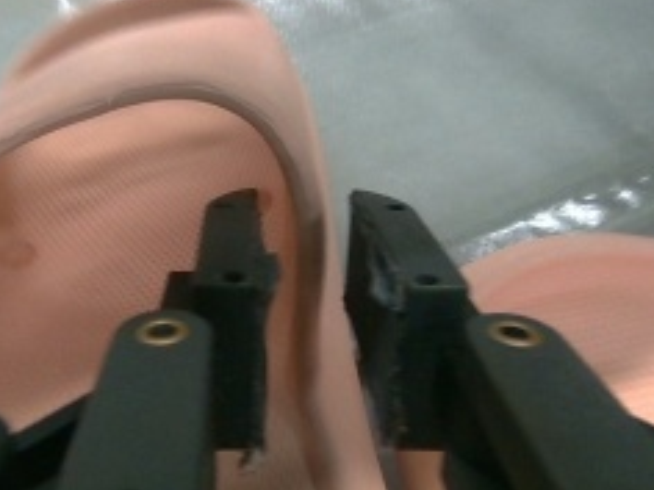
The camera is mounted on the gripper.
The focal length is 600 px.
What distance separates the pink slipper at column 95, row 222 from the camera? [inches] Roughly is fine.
Approx. 6 inches.
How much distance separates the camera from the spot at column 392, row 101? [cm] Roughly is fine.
Approx. 23 centimetres.
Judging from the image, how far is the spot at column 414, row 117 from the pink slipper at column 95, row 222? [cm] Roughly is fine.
Approx. 12 centimetres.
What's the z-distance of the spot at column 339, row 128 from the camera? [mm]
Approx. 217 millimetres.
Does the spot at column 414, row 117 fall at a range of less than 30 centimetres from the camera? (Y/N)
Y.
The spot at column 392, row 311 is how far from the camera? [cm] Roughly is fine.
Approx. 9 centimetres.
